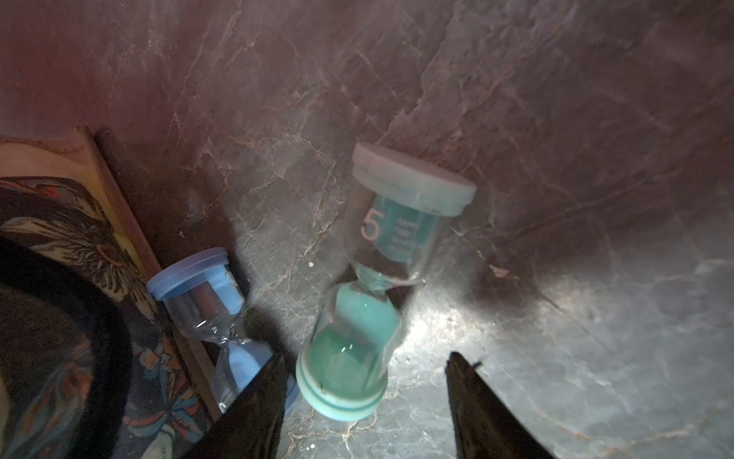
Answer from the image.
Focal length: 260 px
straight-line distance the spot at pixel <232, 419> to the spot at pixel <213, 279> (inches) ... 4.3
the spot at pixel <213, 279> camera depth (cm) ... 15.7
